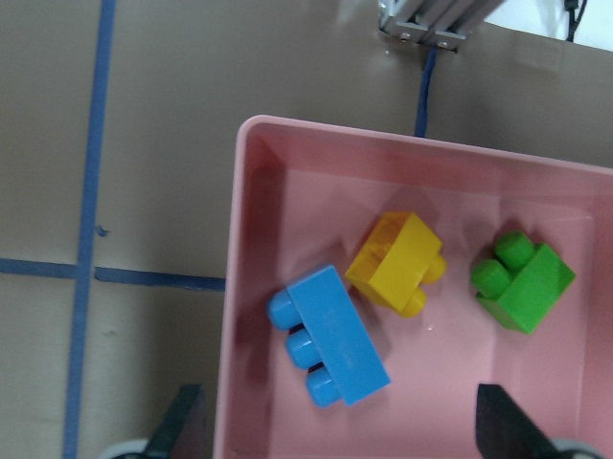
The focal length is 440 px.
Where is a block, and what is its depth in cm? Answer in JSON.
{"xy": [329, 343], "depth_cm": 31.5}
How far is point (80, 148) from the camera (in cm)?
32.3
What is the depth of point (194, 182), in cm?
33.6
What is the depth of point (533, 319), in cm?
34.4
